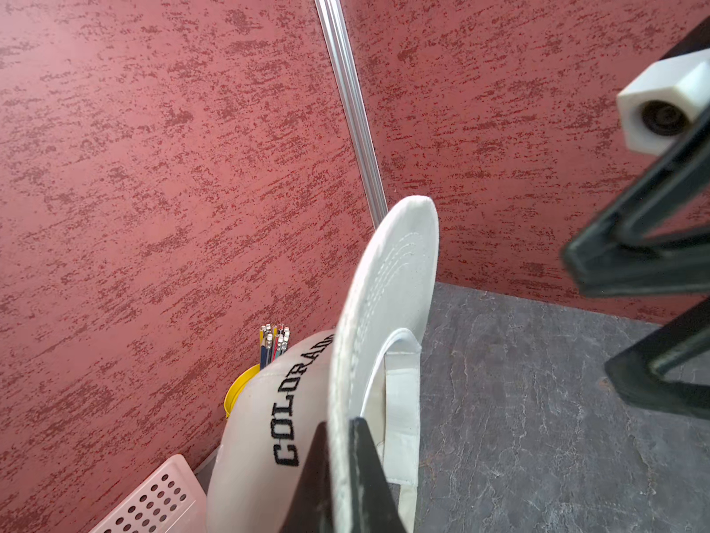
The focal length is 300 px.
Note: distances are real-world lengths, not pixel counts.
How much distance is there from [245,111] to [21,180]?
0.991 ft

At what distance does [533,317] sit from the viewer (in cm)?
54.9

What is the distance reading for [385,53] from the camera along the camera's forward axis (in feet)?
1.89

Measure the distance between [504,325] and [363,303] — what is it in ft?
1.79

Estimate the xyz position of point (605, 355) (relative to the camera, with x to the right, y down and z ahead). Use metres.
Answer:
(0.365, 0.122, 0.455)

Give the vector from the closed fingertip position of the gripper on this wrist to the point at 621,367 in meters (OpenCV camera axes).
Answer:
(0.105, -0.014, 0.023)

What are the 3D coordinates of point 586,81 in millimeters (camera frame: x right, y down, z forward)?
(320, -241, 428)

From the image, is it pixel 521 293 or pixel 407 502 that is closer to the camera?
pixel 407 502

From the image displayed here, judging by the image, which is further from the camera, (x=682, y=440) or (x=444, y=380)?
(x=444, y=380)

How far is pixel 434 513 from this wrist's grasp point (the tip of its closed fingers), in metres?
0.35

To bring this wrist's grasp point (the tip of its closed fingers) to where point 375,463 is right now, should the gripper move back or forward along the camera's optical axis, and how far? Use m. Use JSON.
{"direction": "back", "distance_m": 0.020}

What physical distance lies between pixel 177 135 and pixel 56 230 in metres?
0.19

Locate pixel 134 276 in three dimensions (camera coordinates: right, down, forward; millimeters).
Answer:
(-309, 12, 404)

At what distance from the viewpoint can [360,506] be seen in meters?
0.06

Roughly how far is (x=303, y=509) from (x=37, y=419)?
491 mm

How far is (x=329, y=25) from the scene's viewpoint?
1.937 ft

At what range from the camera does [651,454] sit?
13.67 inches

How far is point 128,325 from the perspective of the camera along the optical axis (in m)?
0.41

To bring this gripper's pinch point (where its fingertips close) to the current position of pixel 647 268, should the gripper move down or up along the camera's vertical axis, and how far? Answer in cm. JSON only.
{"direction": "up", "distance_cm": 4.9}

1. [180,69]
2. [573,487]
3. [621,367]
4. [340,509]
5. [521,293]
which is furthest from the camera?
[521,293]

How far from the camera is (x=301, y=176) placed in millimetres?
600

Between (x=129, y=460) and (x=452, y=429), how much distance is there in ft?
1.55

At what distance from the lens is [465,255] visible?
0.69 m

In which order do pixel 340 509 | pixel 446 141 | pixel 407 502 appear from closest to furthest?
1. pixel 340 509
2. pixel 407 502
3. pixel 446 141

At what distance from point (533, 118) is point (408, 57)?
243 millimetres

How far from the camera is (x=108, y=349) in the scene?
393mm
